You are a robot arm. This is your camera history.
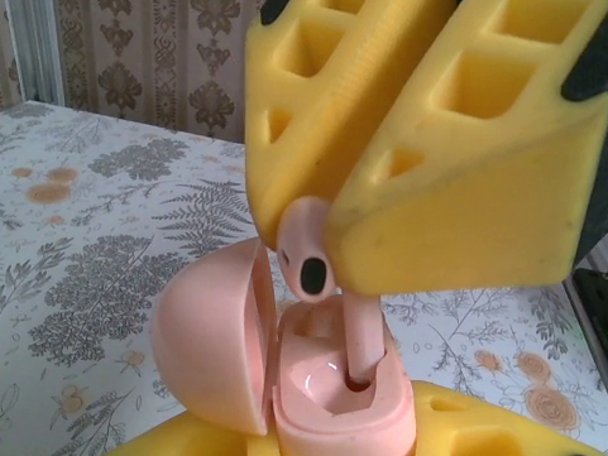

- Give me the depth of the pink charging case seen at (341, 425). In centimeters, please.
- 6.3 cm.
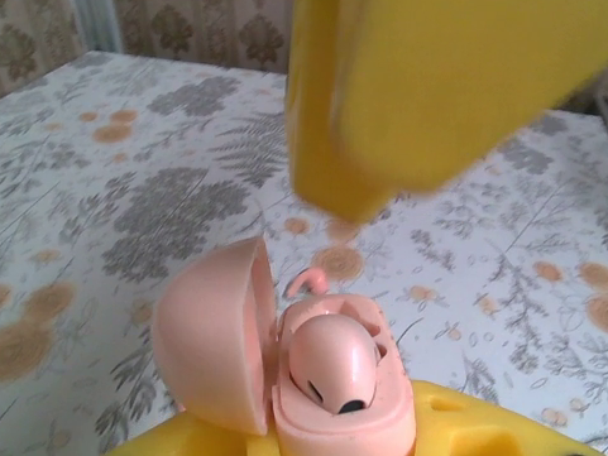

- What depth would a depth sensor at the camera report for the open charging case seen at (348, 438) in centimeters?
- 6.1 cm.
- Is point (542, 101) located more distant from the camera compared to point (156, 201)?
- No.
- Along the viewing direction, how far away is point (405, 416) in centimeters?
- 6.4 cm.
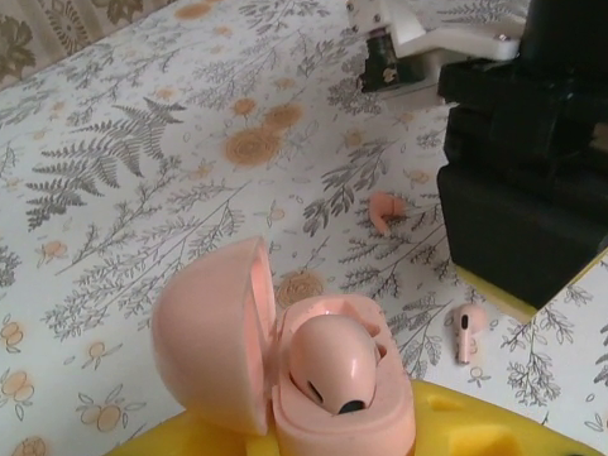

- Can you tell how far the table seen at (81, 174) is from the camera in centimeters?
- 38.4 cm.
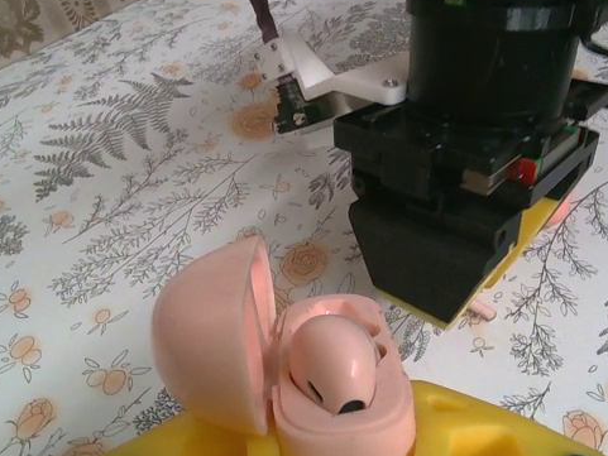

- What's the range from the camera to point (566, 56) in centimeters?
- 14.8 cm.
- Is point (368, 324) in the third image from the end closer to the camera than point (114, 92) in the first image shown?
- Yes.
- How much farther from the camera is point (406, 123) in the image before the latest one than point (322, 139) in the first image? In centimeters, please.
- 30.0 cm.
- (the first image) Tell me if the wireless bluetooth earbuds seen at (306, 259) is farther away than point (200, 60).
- No.
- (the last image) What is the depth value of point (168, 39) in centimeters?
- 48.3 cm.
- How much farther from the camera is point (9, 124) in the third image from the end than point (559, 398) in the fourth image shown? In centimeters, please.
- 33.7 cm.
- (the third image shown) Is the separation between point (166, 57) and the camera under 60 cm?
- Yes.
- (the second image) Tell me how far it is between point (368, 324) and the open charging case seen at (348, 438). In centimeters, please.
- 2.7 cm.
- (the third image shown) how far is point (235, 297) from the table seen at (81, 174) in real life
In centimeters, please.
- 35.7 cm.
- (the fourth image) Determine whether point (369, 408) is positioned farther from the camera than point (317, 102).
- No.
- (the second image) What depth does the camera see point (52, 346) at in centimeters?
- 31.9 cm.
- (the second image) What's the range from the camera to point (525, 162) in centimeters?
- 49.5 cm.
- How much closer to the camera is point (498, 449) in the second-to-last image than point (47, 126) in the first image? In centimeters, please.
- 57.6 cm.
